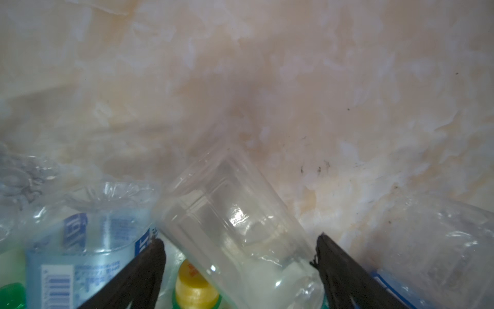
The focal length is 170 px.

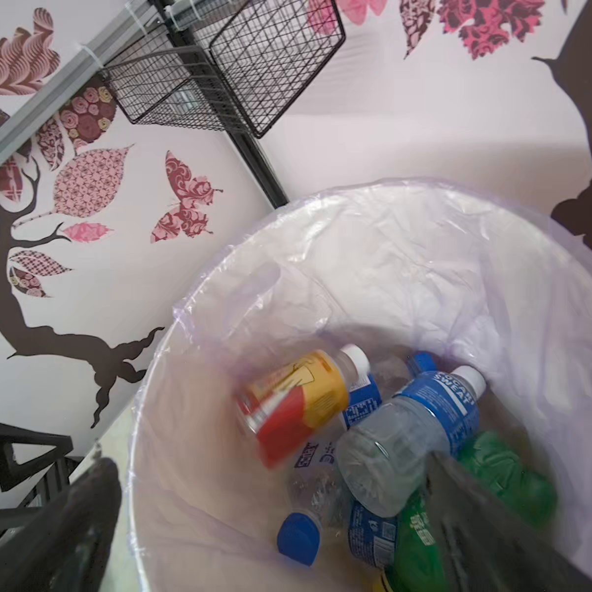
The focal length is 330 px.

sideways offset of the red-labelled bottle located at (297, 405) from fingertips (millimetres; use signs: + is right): +25
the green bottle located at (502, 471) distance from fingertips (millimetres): 248
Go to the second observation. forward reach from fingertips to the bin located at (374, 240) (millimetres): 192
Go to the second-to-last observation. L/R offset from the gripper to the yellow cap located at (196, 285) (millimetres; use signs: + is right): -30
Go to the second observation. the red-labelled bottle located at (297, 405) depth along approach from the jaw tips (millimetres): 139
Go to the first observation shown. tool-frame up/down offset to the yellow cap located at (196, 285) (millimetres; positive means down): +51
